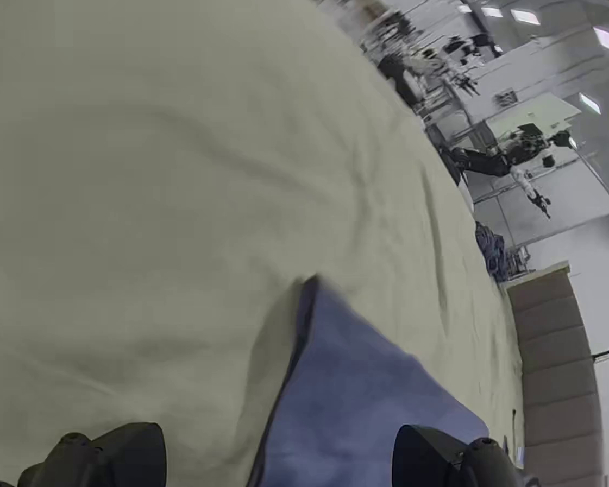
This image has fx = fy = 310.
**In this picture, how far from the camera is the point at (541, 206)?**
234 centimeters

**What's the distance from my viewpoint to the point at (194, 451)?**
9 centimeters

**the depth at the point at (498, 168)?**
246 centimeters

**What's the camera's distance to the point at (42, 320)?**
7 centimeters

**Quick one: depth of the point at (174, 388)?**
9 centimeters

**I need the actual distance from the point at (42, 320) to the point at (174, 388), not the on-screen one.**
5 centimeters

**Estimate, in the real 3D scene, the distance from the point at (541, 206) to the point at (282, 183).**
311 centimeters

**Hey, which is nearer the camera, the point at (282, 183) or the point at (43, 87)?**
the point at (43, 87)

